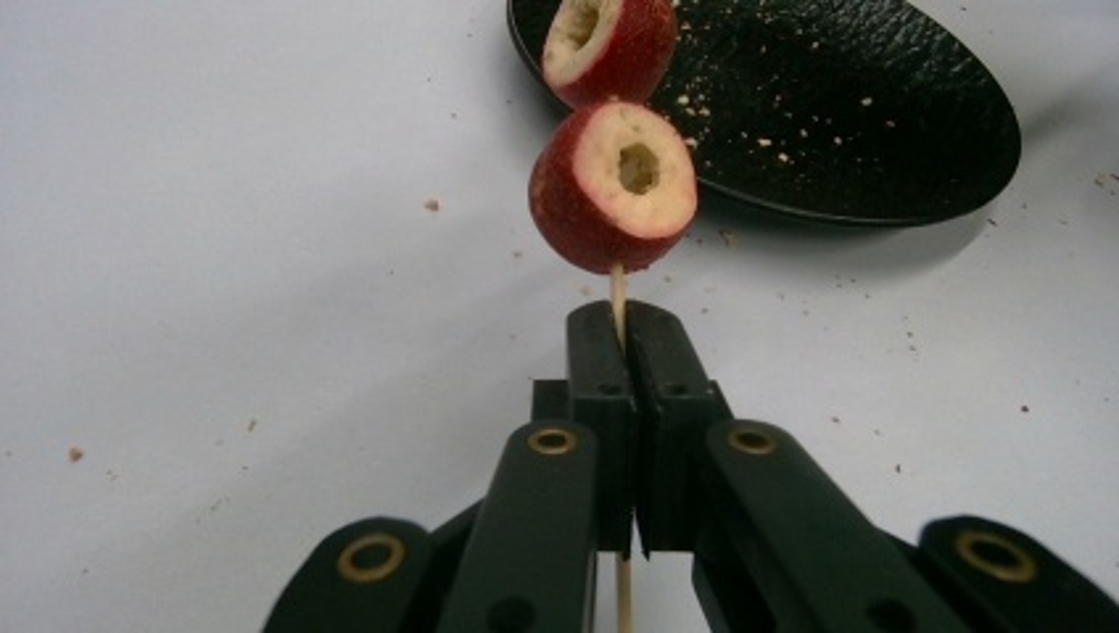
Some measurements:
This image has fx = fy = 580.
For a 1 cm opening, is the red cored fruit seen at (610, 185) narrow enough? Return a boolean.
false
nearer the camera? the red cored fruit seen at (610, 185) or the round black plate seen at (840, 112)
the red cored fruit
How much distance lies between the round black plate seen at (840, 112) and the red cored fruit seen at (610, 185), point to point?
approximately 7.7 in
